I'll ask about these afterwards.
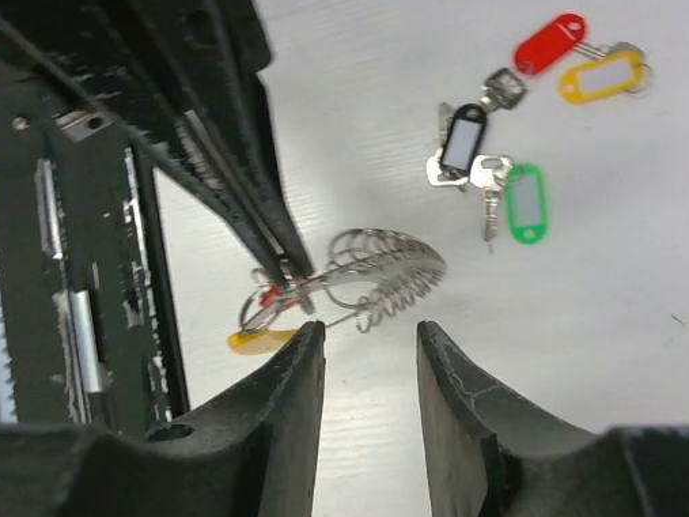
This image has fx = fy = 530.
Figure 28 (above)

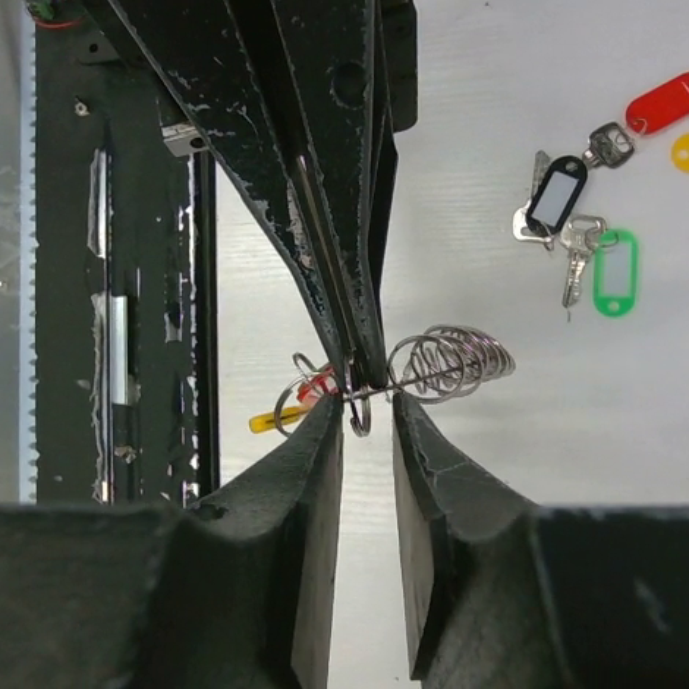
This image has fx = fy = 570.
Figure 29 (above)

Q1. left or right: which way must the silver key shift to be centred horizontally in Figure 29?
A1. left

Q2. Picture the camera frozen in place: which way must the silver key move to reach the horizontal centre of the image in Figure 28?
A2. left

